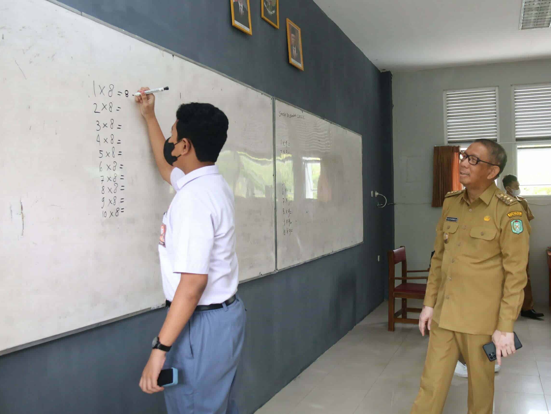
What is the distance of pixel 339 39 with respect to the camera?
4640 mm

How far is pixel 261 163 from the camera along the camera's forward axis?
2889mm

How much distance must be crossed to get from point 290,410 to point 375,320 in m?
2.56

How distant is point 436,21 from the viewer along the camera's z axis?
4.57 m

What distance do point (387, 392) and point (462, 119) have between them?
4.27 metres

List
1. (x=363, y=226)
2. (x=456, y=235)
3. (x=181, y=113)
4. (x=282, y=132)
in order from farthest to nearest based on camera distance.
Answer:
1. (x=363, y=226)
2. (x=282, y=132)
3. (x=456, y=235)
4. (x=181, y=113)

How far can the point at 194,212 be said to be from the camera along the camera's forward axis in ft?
4.68

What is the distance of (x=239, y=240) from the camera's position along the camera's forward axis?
2.62 meters

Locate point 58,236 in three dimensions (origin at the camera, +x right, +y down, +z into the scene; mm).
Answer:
(-691, 93, 1541)

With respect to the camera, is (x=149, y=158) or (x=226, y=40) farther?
(x=226, y=40)

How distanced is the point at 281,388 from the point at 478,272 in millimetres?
1652

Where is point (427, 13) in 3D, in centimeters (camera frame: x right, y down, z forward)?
(140, -177, 437)

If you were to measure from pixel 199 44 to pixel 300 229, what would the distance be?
5.21 ft

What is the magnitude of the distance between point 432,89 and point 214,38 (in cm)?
470

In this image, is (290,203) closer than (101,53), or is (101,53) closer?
(101,53)

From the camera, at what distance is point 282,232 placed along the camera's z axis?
318 centimetres

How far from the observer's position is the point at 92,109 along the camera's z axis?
1.67m

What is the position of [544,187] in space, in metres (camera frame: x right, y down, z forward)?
(3.41, -0.24, 5.98)

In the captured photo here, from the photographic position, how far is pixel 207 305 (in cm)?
152

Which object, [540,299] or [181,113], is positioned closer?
[181,113]

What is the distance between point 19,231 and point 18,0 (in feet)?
2.23

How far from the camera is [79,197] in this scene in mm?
1616

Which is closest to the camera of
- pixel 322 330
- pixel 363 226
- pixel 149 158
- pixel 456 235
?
pixel 149 158
